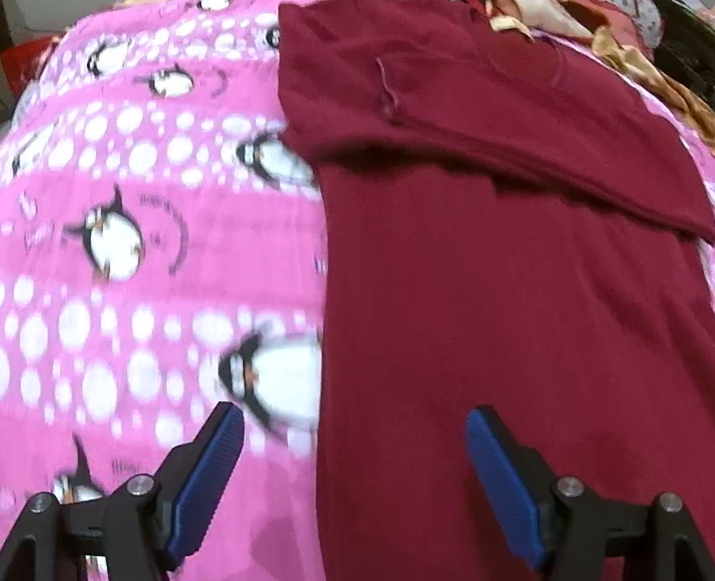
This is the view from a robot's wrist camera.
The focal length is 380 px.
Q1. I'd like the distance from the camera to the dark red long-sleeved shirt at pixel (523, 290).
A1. Approximately 7.6 inches.

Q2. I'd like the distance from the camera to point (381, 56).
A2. Approximately 9.4 inches.

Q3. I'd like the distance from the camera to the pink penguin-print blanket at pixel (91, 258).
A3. Approximately 6.3 inches.

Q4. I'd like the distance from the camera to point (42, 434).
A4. Approximately 4.5 inches.

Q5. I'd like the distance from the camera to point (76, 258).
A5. Approximately 6.2 inches.

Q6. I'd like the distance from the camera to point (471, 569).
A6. Approximately 4.8 inches.

